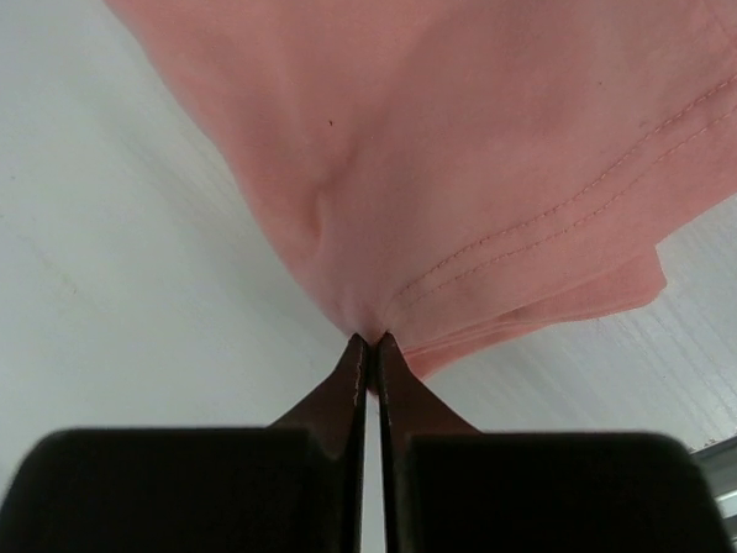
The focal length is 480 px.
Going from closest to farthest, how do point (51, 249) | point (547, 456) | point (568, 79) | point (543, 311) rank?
point (547, 456) → point (568, 79) → point (543, 311) → point (51, 249)

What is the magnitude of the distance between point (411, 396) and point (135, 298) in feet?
0.47

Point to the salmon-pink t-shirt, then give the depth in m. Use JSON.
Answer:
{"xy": [473, 146], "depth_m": 0.134}

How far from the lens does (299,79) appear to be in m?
0.14

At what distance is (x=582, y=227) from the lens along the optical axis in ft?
0.43

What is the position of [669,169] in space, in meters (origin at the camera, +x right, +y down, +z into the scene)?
(0.079, -0.028, 0.124)

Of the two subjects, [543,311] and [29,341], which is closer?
[543,311]

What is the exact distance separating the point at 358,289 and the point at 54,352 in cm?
15.6

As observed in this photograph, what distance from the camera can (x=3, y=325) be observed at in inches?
8.63

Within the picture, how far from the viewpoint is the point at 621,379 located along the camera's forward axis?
0.496 feet

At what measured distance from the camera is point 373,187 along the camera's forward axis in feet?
0.47

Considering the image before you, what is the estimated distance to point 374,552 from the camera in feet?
0.35

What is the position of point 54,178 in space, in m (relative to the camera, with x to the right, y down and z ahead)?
(-0.119, -0.037, 0.181)

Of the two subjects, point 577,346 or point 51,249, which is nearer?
point 577,346

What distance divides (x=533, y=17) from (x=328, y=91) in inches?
2.29

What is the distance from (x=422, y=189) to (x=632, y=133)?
5.8 centimetres

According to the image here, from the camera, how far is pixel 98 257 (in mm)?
190

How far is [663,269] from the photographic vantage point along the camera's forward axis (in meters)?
0.14
